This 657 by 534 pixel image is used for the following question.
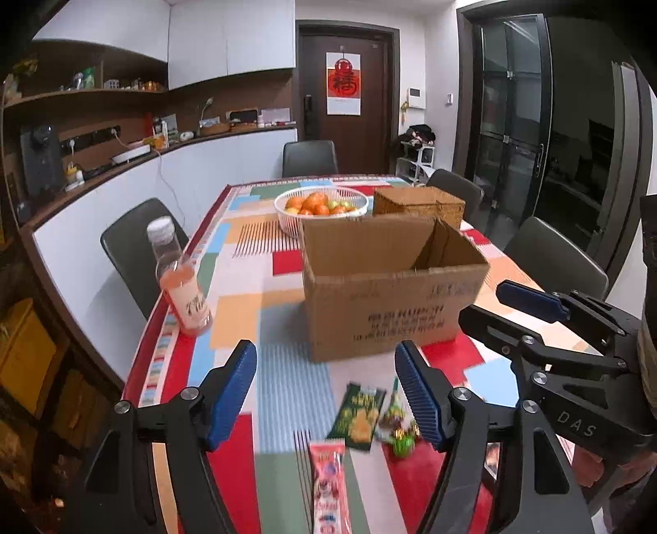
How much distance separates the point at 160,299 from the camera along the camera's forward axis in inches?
17.79

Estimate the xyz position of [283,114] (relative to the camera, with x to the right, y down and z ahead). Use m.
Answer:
(-0.363, -1.408, 1.802)

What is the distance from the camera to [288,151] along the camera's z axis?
5.257 feet

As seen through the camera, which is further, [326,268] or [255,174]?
[255,174]

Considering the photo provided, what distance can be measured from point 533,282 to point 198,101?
2.511 metres

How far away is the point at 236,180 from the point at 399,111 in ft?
5.406

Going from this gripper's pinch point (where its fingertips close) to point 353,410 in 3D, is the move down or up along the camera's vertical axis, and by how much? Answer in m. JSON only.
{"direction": "down", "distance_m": 0.123}

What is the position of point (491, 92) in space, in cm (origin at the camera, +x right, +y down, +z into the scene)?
(121.3, -136.6, 115.4)

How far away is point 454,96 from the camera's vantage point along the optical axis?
1456 millimetres

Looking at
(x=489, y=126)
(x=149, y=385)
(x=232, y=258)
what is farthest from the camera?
(x=489, y=126)

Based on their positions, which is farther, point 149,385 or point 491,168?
point 491,168

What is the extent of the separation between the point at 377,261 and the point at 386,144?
2341 mm

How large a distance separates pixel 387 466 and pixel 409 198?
0.618 meters

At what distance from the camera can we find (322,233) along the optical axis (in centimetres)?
37.5

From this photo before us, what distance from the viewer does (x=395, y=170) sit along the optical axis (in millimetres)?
2329

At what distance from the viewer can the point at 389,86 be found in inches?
73.56

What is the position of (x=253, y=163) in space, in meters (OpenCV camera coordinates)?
(-0.578, -0.927, 1.807)

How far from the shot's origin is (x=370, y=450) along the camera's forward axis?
0.240 meters

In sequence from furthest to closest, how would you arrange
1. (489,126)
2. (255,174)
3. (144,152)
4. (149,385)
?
(255,174) → (489,126) → (144,152) → (149,385)

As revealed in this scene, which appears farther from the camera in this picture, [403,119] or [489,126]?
[403,119]

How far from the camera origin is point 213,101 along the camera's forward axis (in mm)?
1622

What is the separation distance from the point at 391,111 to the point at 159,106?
218.2 cm

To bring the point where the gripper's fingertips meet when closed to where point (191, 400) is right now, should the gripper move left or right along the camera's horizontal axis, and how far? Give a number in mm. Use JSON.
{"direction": "left", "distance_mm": 46}

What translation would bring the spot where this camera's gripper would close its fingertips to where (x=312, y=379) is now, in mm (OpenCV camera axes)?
(-18, 100, 193)

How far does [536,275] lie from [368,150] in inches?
87.33

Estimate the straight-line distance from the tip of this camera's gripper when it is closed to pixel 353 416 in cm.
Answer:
18.9

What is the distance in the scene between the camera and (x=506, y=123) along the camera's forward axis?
3.740ft
